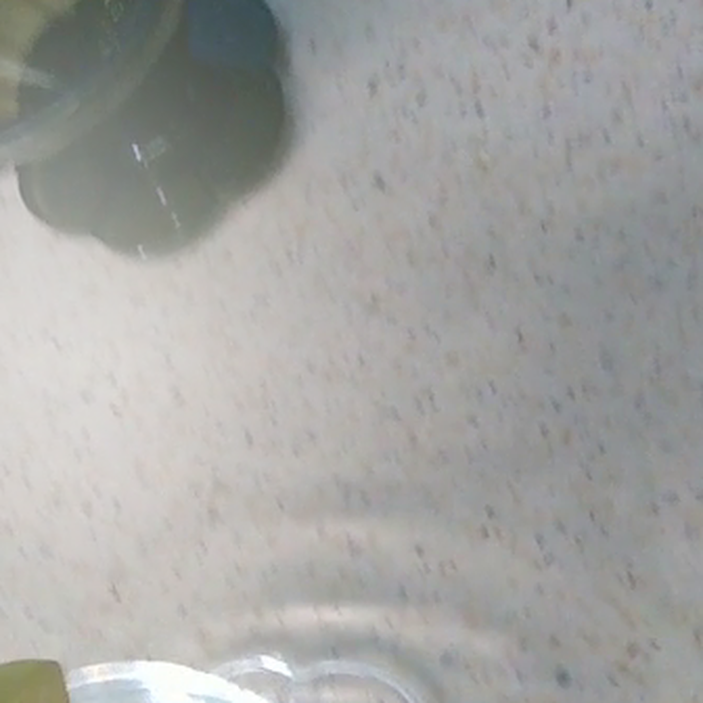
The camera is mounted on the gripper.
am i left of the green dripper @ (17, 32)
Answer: No
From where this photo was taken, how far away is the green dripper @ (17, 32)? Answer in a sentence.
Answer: The camera is 23.4 centimeters from the green dripper @ (17, 32).
